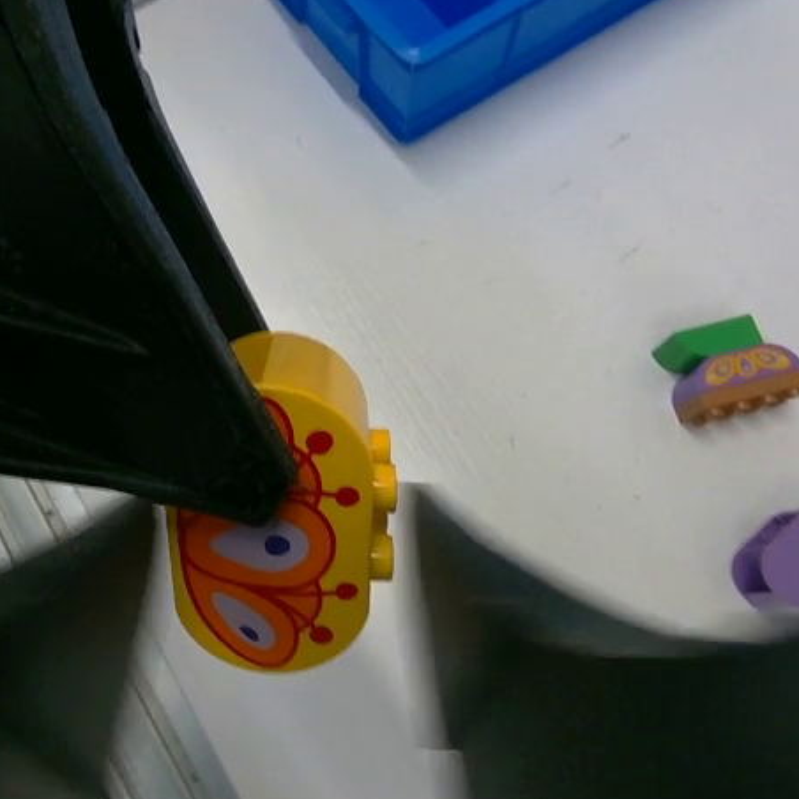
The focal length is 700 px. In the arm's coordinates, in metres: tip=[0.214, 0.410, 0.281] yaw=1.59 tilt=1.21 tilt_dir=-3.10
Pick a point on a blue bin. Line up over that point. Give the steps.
Blue bin: pixel (471, 45)
Going straight down, the gripper lands at: (281, 499)
Gap right in the image ≈ 0.092 m
Gap up in the image ≈ 0.322 m
Image right, in the arm's axes = (cos(yaw), sin(yaw)) = (cos(1.59), sin(1.59)) = (-0.019, 1.000)
Image up, in the arm's axes = (-sin(yaw), cos(yaw)) = (-1.000, -0.019)
Move = gap right · image right + gap up · image up = 0.092 · (-0.019, 1.000) + 0.322 · (-1.000, -0.019) = (-0.324, 0.086) m
New position = tip + move = (0.214, 0.410) + (-0.324, 0.086) = (-0.110, 0.496) m
Distance to move = √((-0.324)² + 0.086²) = 0.335 m
Lined up already (within 0.02 m)? 0.335 ≥ 0.02, so no
